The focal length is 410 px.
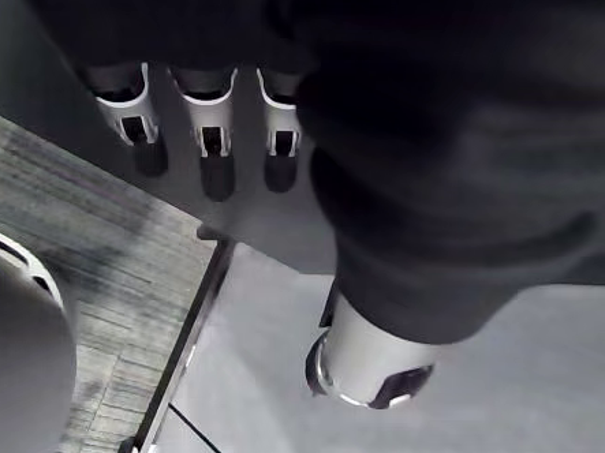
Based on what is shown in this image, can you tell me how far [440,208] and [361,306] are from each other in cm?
3.7

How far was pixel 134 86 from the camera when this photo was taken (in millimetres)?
118

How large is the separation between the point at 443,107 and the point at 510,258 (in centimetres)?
3.0

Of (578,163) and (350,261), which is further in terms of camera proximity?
(350,261)

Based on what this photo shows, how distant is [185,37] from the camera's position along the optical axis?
73 mm

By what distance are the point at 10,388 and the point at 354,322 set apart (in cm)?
9.8

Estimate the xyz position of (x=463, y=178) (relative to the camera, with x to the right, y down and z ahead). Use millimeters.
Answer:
(21, -6, 58)

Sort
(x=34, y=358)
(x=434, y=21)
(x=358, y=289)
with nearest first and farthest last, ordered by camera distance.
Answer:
(x=434, y=21), (x=358, y=289), (x=34, y=358)

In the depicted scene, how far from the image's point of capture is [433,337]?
99 mm

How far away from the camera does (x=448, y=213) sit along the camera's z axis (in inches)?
2.55

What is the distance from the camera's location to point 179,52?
0.076 meters

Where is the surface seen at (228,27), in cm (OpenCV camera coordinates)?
(-1.2, -3.2, 6.8)

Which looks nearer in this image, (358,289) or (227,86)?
(358,289)

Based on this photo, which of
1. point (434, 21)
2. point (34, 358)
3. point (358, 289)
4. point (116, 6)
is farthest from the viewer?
point (34, 358)

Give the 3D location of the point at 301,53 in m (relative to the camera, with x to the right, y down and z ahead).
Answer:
(0.000, -0.026, 0.065)

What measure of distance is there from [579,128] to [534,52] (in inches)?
0.44

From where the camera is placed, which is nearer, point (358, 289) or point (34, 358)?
point (358, 289)

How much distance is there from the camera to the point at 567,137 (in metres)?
0.051

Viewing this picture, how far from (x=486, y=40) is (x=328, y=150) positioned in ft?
0.099

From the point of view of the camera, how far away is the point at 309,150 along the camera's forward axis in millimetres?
272

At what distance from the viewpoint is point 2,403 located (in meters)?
0.105

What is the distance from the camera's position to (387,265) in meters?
0.081

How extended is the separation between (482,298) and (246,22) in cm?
6.4
